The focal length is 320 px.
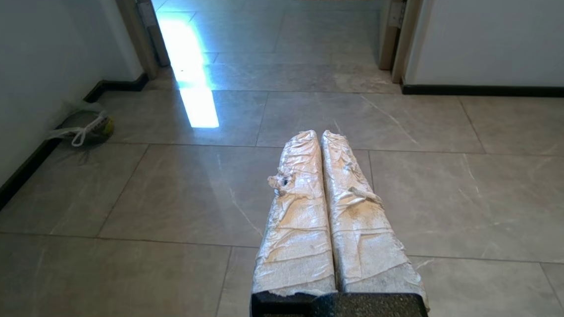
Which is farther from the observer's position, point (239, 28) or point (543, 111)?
point (239, 28)

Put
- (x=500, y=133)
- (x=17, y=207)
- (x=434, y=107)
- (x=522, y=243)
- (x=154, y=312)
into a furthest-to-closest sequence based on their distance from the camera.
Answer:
(x=434, y=107) > (x=500, y=133) > (x=17, y=207) > (x=522, y=243) > (x=154, y=312)

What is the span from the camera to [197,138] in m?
1.231

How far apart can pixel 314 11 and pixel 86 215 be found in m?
1.823

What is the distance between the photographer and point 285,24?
1.983m

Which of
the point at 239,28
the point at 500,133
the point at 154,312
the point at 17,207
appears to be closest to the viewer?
the point at 154,312

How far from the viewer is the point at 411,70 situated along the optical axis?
4.315 feet

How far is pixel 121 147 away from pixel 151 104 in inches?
10.91

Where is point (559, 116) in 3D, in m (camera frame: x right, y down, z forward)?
(1.107, -0.168, 1.234)

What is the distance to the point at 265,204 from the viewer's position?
985 mm

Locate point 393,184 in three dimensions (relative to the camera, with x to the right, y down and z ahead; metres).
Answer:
(0.360, 0.083, 1.025)

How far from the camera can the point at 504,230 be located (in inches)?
34.90

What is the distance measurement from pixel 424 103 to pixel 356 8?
1143 millimetres

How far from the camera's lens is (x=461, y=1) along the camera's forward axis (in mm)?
1114

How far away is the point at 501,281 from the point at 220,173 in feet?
2.839

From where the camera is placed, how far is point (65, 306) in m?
0.793

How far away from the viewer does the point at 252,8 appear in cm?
219.9

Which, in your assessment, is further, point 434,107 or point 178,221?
point 434,107

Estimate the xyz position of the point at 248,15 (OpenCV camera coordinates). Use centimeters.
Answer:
(-22.4, -94.5, 211.3)

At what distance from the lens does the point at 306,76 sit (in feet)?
4.972

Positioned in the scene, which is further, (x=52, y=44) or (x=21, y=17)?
(x=52, y=44)

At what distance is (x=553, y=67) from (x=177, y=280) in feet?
5.171

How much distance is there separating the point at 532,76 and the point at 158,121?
1548 mm
